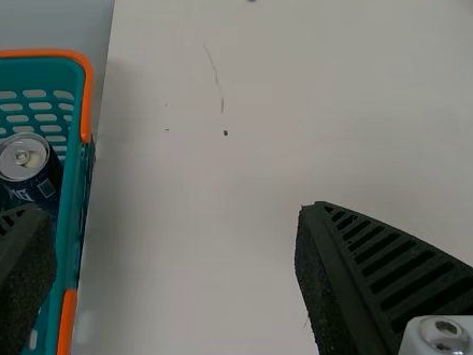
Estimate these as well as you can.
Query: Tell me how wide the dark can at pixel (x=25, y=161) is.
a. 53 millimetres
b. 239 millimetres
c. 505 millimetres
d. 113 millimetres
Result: a.
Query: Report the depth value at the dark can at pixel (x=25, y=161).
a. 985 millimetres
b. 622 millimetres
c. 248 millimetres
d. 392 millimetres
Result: d.
